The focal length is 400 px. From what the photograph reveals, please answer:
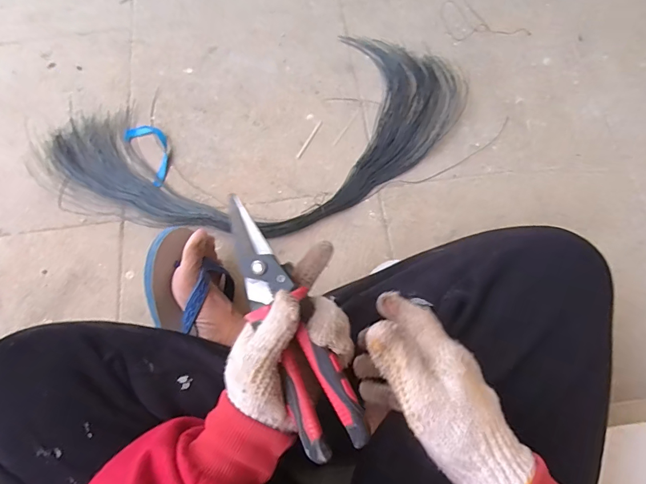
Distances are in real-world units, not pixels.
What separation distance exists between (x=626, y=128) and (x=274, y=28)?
0.62 m

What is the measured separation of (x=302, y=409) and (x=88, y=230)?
51.8 centimetres

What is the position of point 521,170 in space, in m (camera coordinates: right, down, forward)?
(0.310, -0.112, 0.630)

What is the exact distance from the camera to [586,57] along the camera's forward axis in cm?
69.7

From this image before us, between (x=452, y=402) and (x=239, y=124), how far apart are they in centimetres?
57.5

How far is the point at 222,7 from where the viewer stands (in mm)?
769

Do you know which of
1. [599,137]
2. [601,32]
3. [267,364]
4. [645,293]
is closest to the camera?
[267,364]

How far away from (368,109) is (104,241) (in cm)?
48.2

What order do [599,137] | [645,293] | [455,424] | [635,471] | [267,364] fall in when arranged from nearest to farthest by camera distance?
[455,424]
[267,364]
[635,471]
[645,293]
[599,137]

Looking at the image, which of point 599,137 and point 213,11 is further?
point 213,11

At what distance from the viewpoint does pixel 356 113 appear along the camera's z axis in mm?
682

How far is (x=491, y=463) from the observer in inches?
9.80

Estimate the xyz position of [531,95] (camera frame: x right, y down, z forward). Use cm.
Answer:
(34.9, -24.5, 67.6)

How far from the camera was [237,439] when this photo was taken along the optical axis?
317 millimetres

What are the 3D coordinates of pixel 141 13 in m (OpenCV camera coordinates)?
(-0.346, -0.436, 0.771)

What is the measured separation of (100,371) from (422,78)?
62.5 centimetres

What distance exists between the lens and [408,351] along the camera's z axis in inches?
10.76

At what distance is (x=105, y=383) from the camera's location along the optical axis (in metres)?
0.40

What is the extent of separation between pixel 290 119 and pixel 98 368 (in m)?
0.47

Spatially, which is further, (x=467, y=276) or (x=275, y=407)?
(x=467, y=276)

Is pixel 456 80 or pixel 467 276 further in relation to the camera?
pixel 456 80

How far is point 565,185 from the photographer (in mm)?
615

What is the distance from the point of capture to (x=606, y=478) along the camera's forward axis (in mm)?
464
